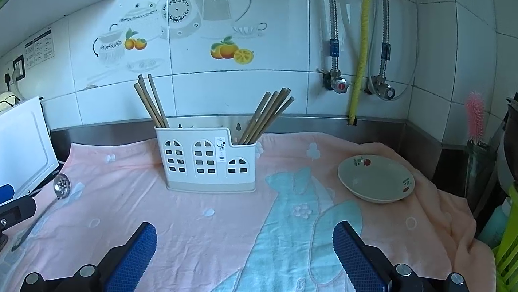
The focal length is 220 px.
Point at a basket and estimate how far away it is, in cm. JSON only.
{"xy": [200, 156], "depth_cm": 41.7}
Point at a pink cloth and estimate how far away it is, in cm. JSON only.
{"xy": [206, 235], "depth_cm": 35.3}
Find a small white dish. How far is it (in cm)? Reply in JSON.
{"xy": [378, 179], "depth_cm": 45.2}
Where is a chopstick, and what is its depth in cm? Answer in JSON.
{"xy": [256, 111], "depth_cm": 35.0}
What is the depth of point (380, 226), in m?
0.337
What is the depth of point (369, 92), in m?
0.495
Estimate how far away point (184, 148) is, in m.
0.410
